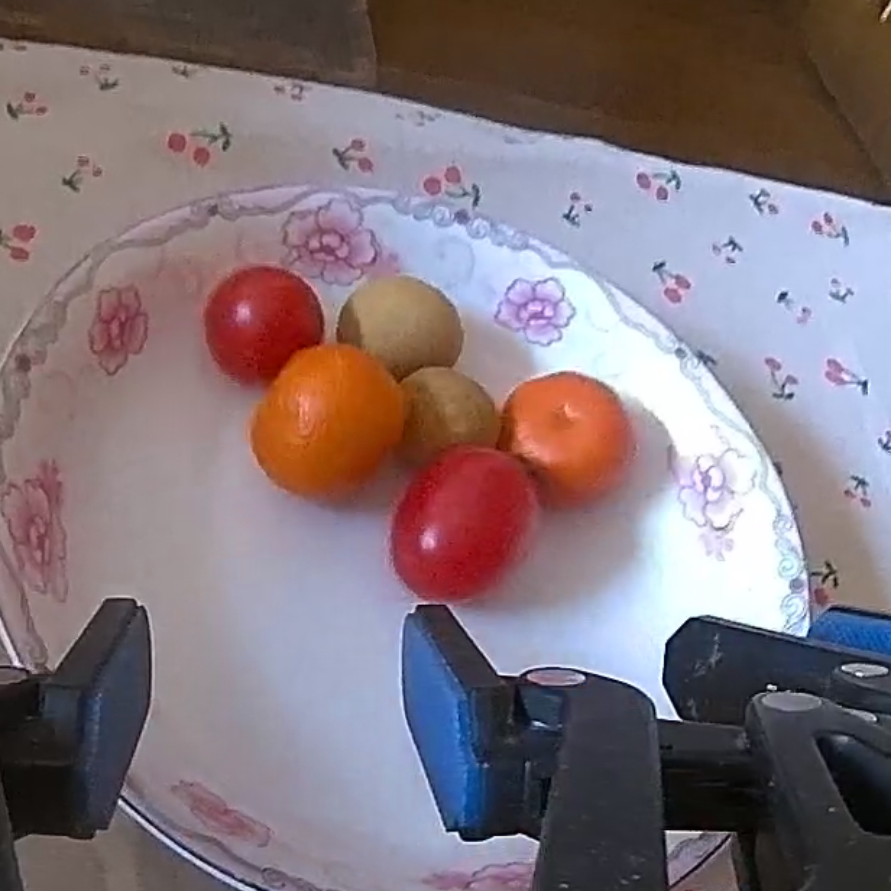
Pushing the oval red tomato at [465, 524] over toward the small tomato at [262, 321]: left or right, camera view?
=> Left.
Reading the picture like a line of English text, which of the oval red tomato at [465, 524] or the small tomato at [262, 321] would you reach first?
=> The small tomato.
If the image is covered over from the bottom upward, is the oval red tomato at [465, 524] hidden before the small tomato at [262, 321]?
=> Yes.
